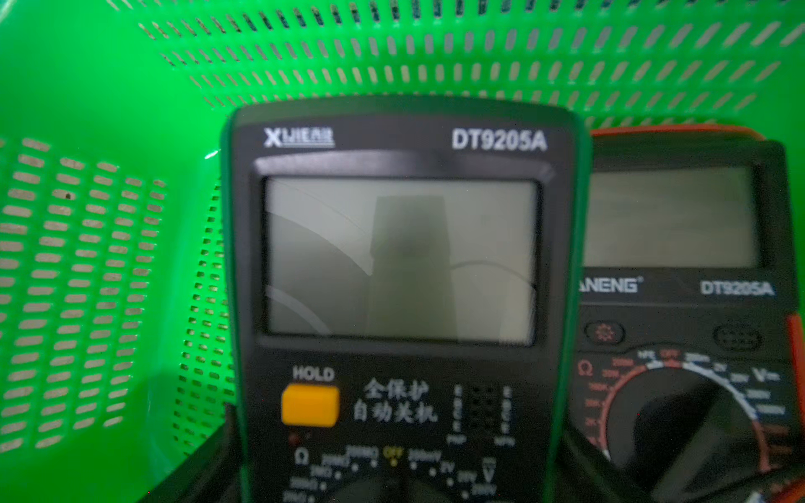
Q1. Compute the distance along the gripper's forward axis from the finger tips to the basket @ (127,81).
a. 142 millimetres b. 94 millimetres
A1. b

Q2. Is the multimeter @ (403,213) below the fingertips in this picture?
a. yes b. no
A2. b

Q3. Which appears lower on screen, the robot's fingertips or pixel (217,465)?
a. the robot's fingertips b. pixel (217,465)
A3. b

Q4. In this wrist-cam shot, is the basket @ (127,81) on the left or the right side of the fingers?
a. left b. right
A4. a

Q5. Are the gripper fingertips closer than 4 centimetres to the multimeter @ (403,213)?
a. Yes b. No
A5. b

